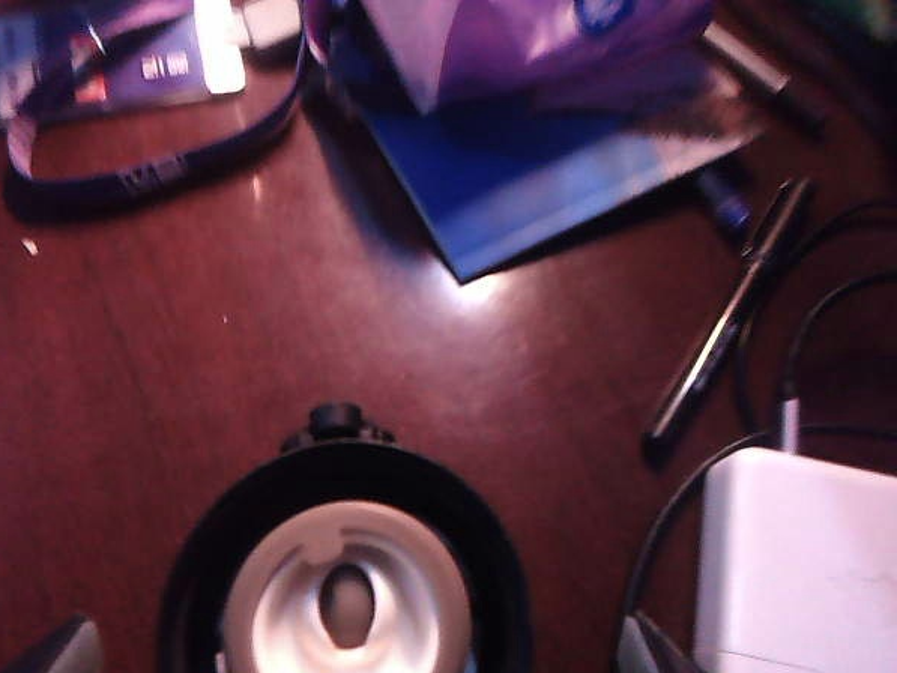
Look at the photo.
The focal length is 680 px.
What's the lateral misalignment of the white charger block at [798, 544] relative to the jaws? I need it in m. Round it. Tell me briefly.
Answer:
Estimate: 0.12 metres right.
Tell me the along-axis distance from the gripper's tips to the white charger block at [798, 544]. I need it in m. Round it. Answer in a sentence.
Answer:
It's 0.08 metres.
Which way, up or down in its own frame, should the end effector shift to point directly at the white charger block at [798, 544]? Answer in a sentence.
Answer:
You'd move down.
